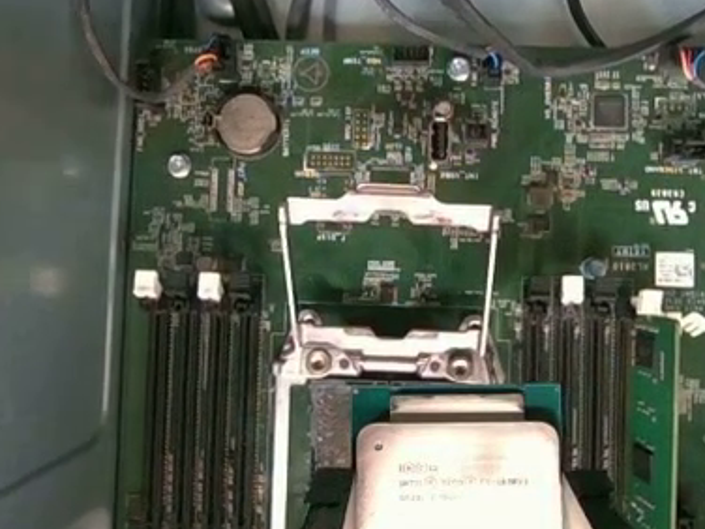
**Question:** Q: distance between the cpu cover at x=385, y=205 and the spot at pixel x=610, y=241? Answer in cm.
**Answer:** ~7.6 cm

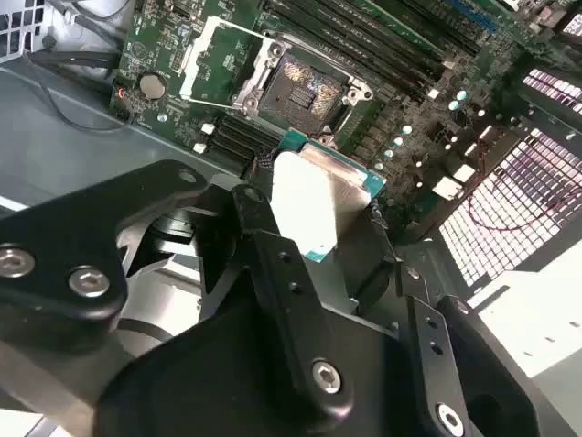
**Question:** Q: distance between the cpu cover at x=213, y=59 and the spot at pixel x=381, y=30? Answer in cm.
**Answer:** ~13.2 cm

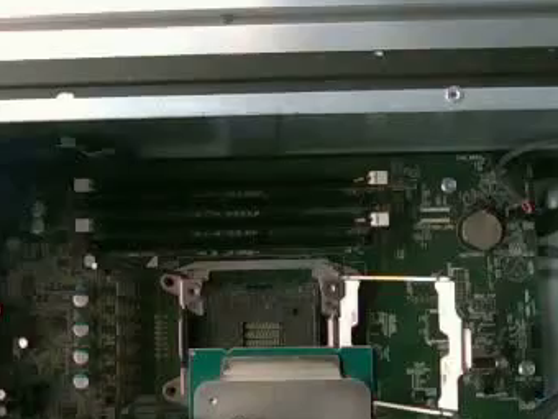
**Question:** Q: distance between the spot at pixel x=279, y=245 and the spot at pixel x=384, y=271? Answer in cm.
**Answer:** ~5.6 cm

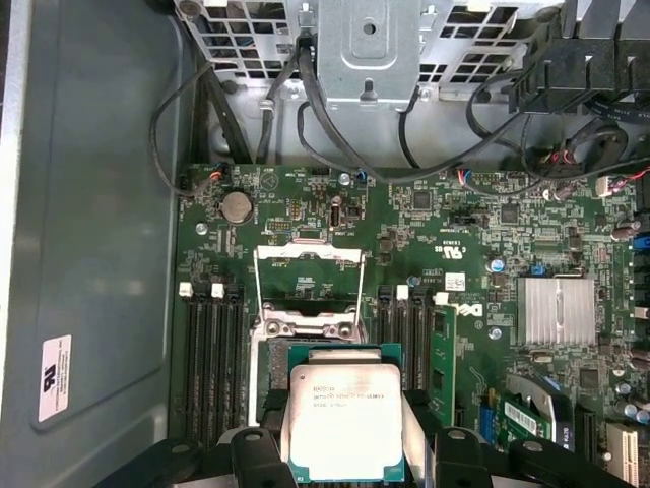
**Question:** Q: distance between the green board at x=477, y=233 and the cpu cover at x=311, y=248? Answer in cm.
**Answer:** ~11.0 cm

